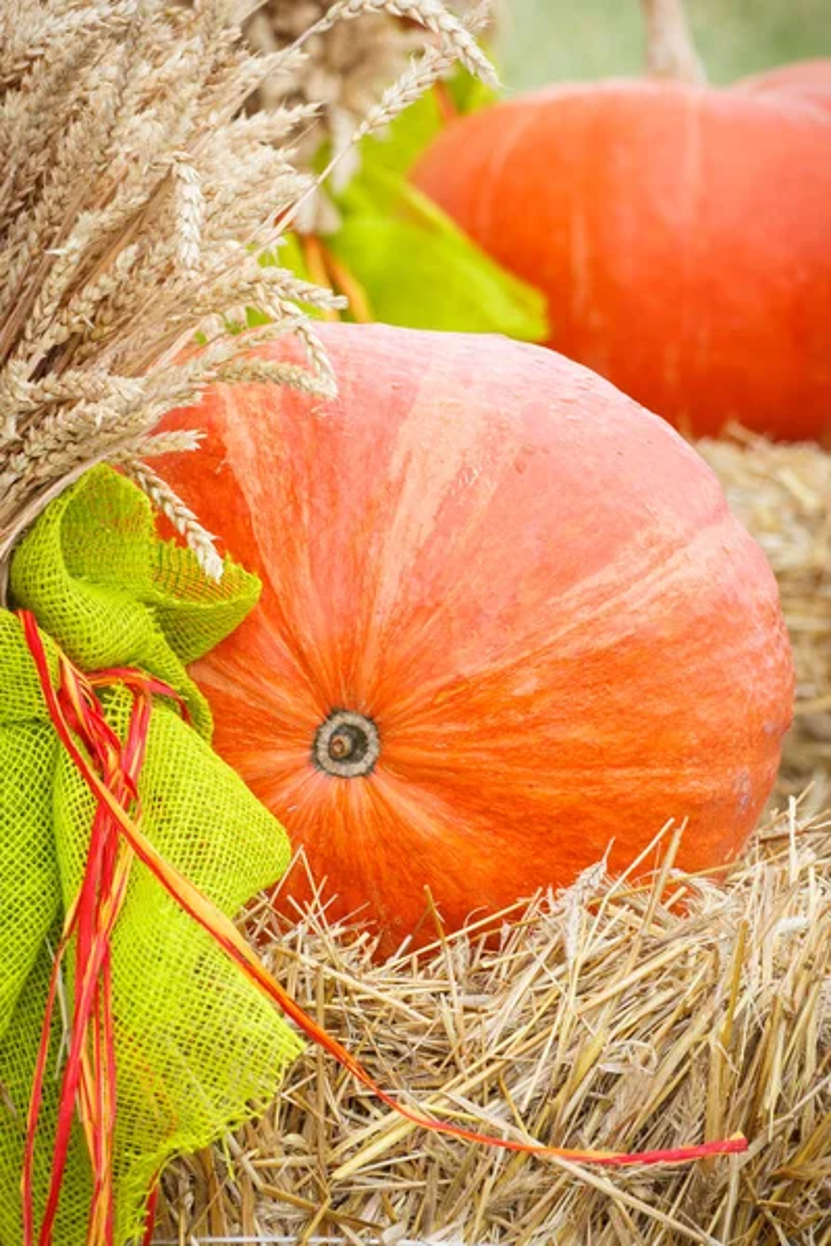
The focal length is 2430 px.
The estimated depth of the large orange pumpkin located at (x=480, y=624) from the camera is 1.4 metres.
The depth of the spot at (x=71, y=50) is 1.2 metres.
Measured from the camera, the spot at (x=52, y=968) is 1.3 metres away.
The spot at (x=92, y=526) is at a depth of 1.3 metres.
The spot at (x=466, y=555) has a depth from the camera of 1.4 metres.
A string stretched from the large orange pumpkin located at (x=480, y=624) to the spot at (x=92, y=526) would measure 0.2 metres.
